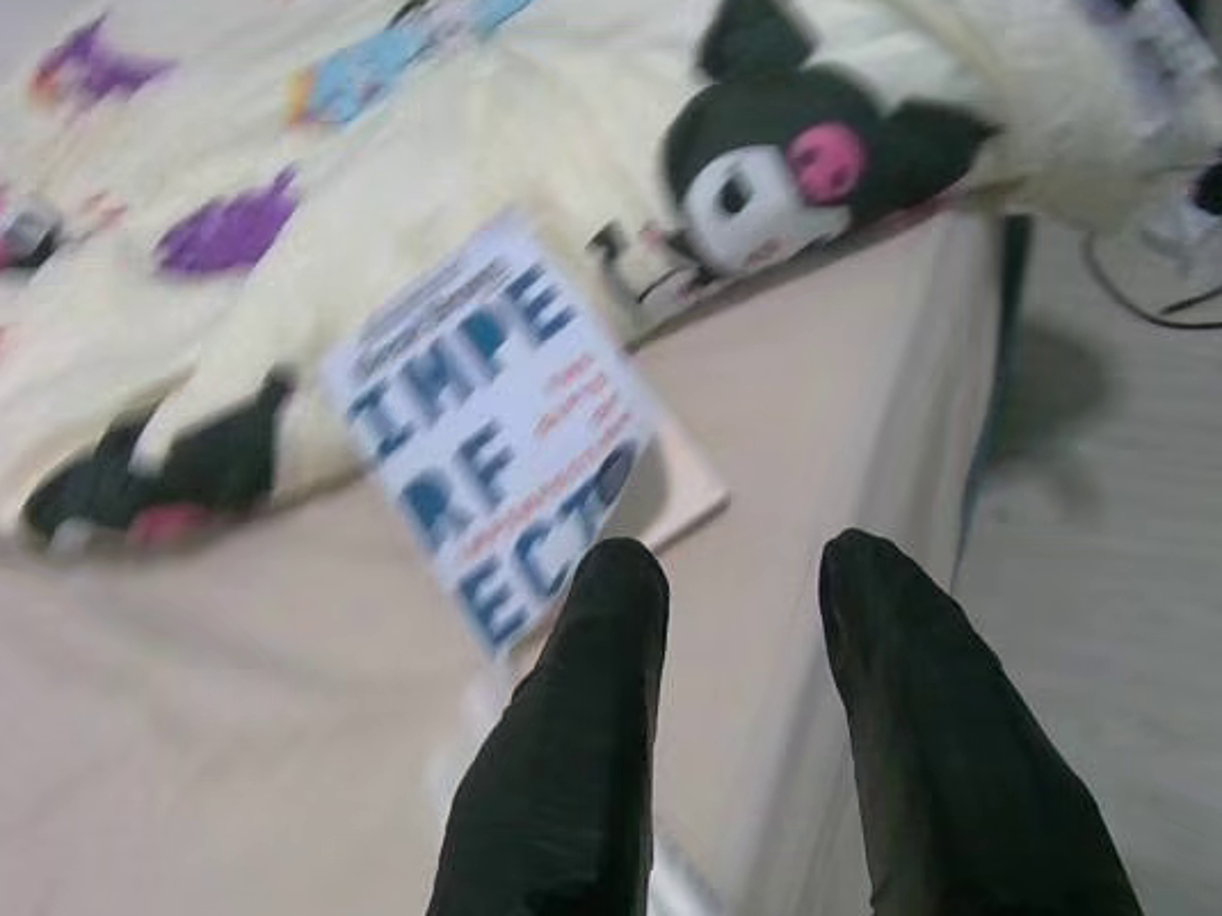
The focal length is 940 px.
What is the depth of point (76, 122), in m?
0.845
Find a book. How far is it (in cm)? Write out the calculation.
Location: (499, 426)
Opposite edges: (397, 507), (621, 352)
Apparent size = sqrt((621 - 397)^2 + (507 - 352)^2) = 272 px
True size: about 14.5 cm
Depth = focal length * true size / apparent size = 940 * 14.5 / 272 = 50.1 cm
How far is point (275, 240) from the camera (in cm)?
58.2
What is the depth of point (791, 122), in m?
0.503
